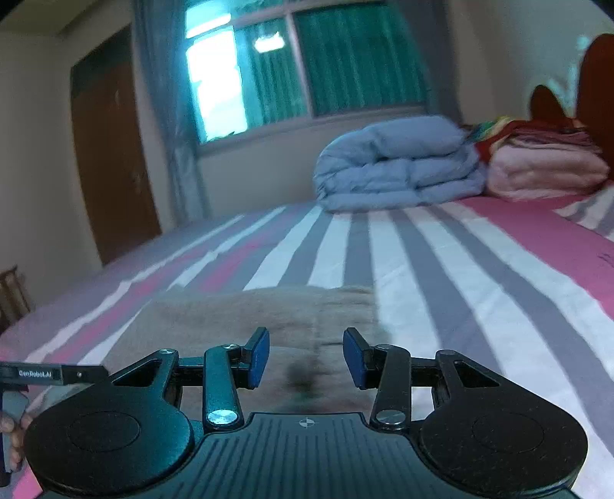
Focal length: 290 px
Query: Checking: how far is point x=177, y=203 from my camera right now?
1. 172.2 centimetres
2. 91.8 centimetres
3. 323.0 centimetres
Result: 1.
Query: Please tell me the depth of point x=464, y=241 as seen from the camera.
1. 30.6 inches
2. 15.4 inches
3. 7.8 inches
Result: 2.
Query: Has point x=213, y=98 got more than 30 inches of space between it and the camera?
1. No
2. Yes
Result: 2.
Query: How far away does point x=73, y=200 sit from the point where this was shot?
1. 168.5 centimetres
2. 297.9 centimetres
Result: 1.
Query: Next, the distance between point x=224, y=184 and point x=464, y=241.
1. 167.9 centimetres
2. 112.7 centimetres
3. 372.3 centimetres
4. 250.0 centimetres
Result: 1.
